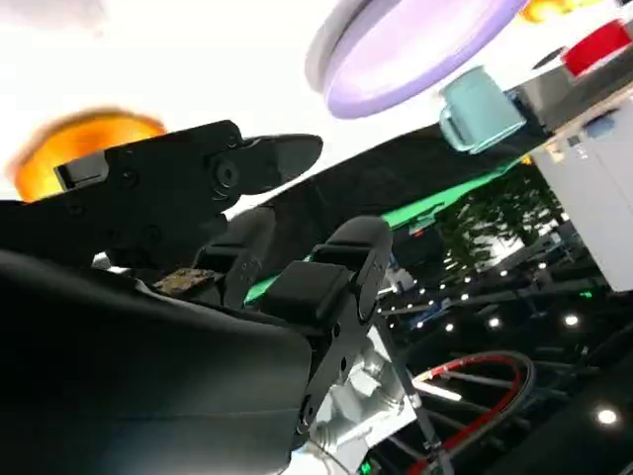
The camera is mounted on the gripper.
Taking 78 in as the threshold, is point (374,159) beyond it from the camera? No
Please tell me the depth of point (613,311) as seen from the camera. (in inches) 156.5
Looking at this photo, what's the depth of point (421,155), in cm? 102.6
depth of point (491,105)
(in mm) 508
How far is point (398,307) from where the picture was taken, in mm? 4998
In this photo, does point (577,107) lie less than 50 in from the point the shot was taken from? No
